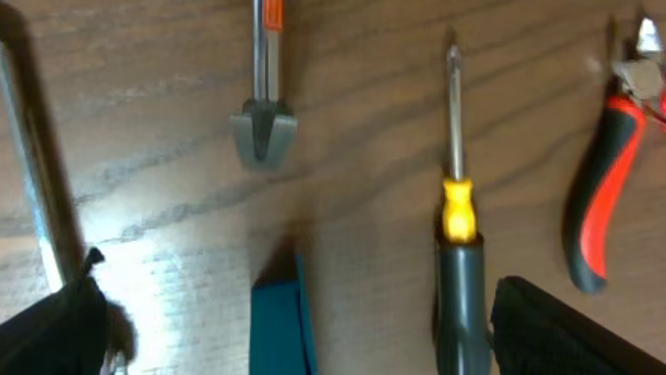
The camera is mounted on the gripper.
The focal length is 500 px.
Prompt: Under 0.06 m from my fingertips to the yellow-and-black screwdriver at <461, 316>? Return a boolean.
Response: false

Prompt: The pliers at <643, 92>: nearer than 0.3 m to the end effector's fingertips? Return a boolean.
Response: true

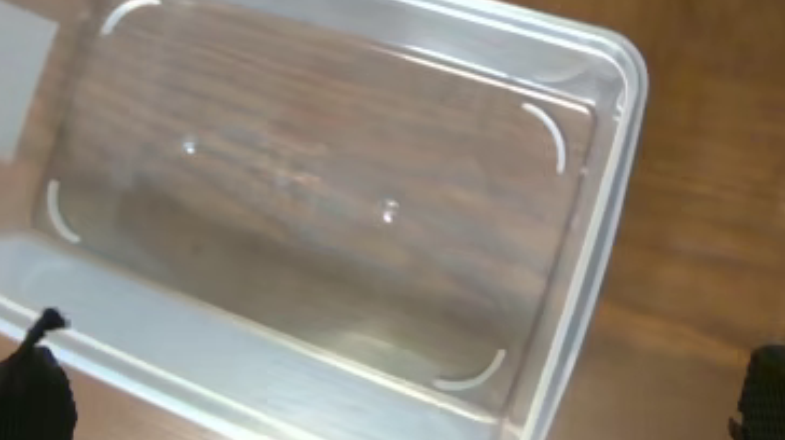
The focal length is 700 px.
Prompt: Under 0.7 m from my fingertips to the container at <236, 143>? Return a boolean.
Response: true

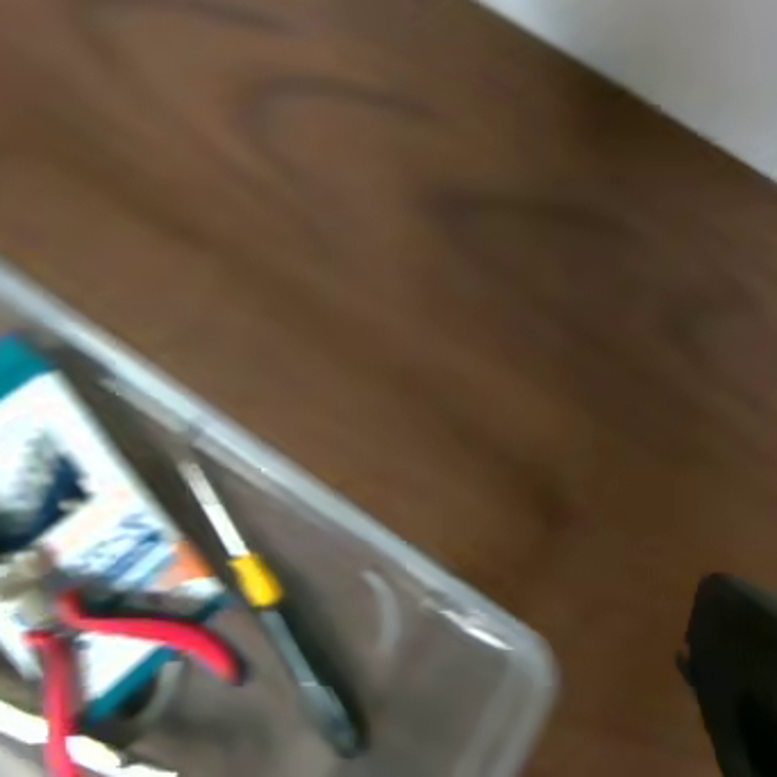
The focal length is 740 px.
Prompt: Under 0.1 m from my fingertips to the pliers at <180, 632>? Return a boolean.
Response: false

